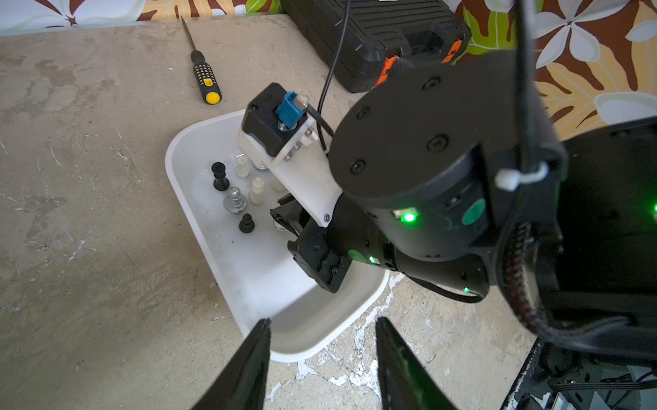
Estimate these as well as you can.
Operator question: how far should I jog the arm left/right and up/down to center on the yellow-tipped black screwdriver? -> Left 6.4 in and up 3.1 in.
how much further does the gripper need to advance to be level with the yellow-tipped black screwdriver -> About 11.4 in.
